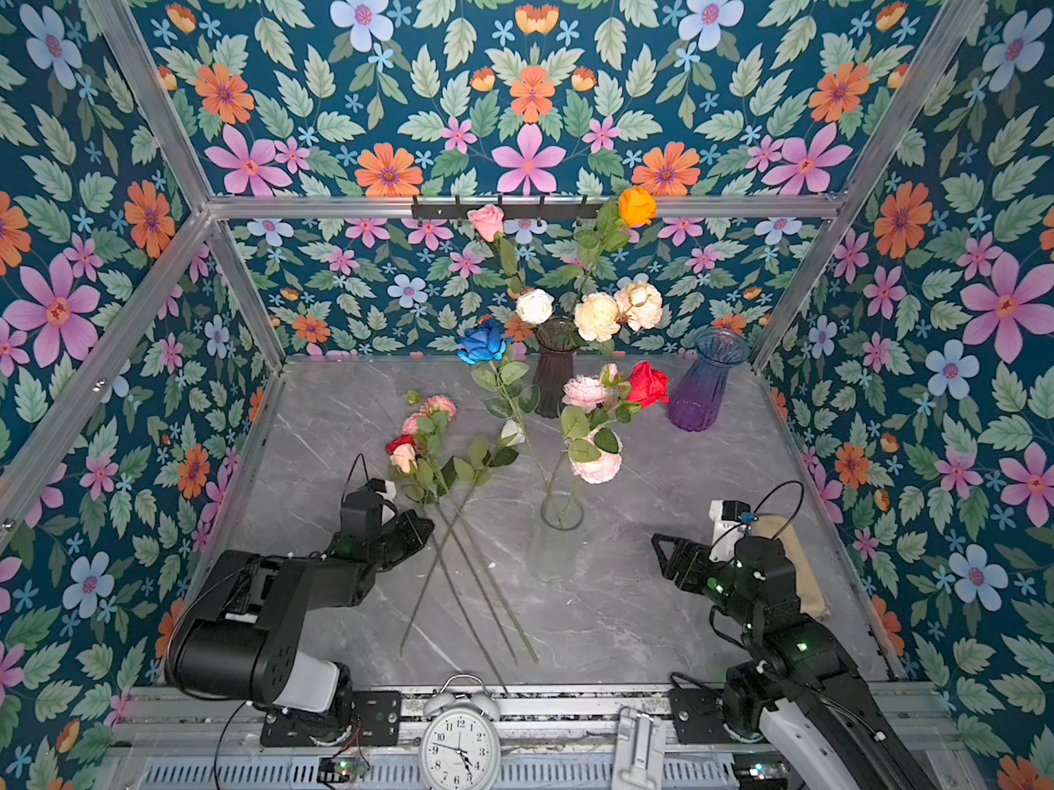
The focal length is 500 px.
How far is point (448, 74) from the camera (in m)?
0.781
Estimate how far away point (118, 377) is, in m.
0.761
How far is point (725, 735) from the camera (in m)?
0.733
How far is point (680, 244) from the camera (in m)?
1.023
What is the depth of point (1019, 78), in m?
0.654
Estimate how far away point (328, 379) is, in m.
1.185
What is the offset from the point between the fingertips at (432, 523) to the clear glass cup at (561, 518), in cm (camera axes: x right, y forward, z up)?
21.9, -14.6, 4.2
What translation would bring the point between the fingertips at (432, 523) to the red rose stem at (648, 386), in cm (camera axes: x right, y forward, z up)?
29.5, -34.4, 24.3
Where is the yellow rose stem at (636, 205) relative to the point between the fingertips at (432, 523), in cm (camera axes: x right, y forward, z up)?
35.7, -7.8, 56.1
